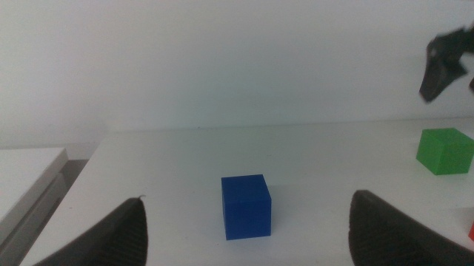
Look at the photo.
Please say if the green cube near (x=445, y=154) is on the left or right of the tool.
right
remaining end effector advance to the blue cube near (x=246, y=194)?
roughly 8 inches
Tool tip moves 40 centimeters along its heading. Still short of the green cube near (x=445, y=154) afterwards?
no
